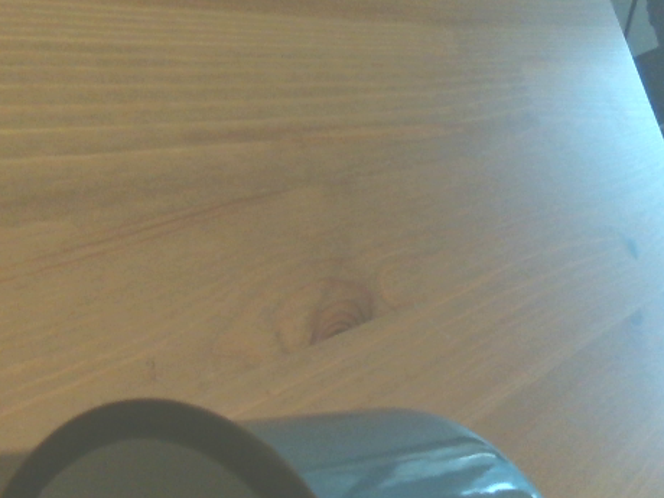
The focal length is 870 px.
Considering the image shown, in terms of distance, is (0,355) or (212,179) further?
(212,179)

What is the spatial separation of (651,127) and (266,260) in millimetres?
388

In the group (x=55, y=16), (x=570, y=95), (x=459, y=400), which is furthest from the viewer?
(x=570, y=95)

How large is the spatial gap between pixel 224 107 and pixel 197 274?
0.183 feet

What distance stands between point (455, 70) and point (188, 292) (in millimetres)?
197

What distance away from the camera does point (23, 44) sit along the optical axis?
0.204 m

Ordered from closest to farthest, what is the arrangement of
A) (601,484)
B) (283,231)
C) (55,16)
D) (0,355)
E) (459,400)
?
(0,355), (55,16), (283,231), (459,400), (601,484)

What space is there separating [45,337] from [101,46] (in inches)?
3.16

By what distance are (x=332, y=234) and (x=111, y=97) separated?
8.5 centimetres

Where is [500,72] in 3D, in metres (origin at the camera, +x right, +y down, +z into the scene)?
(0.078, -0.082, 0.407)

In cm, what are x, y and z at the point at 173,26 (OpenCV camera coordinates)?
(-4.5, -6.3, 24.6)

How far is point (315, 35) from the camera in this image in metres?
0.299

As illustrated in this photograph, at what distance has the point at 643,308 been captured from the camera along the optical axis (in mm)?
453

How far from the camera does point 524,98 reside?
0.420 metres

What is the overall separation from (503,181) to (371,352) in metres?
0.136

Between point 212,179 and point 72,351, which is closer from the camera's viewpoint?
point 72,351

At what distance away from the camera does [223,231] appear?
236mm

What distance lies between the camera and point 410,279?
29.9 centimetres

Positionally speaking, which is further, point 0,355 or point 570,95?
point 570,95

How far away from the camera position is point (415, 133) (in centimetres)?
33.1

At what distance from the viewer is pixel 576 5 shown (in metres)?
0.518

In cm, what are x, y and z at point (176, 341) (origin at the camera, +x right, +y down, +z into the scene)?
(-3.8, 2.3, 21.3)

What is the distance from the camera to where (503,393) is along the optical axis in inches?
12.74
